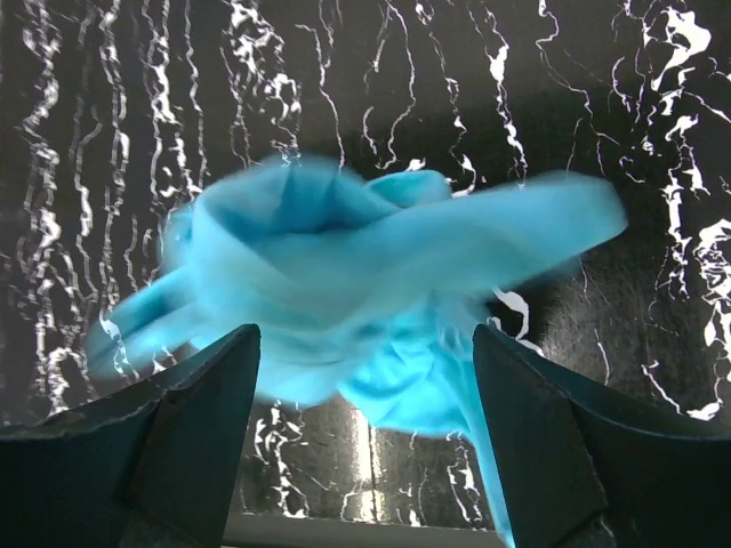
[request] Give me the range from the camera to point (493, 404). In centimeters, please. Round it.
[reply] 13cm
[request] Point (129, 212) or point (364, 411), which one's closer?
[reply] Point (364, 411)
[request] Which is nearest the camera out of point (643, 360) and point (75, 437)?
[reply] Point (75, 437)
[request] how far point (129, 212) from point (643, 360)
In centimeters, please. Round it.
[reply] 47cm
